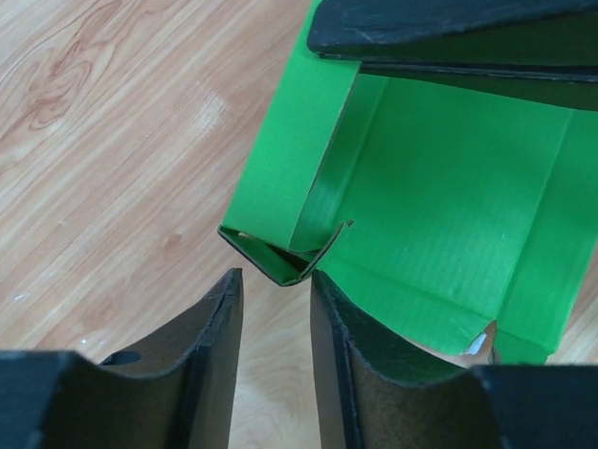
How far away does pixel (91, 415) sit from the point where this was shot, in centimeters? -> 3.6 centimeters
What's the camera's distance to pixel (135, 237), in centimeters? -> 19.8 centimeters
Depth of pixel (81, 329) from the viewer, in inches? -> 7.6 inches
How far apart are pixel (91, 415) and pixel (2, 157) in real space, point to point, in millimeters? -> 224 millimeters
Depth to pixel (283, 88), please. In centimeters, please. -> 12.0 centimeters
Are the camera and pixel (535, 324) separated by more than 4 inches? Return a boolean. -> True
